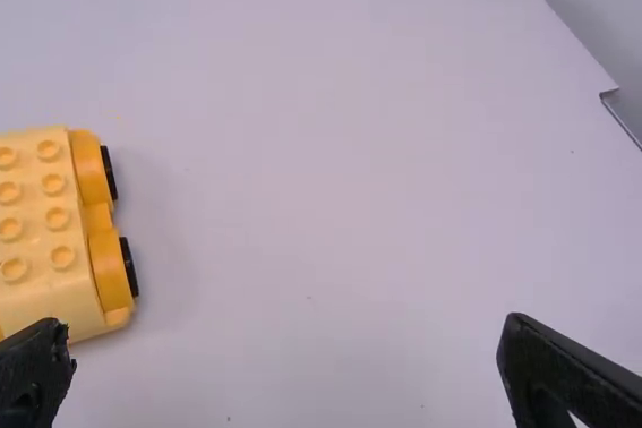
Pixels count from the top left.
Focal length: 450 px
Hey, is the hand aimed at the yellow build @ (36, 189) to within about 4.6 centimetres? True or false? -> False.
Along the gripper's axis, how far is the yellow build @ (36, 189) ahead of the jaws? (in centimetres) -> About 8.1 centimetres.
